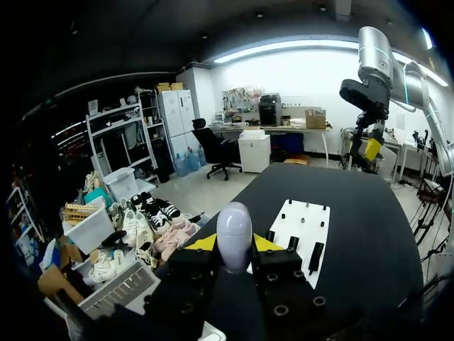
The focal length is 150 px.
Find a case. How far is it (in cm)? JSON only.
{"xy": [234, 233], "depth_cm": 8.4}
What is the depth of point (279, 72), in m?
2.509
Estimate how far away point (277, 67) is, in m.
2.469
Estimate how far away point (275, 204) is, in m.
0.503
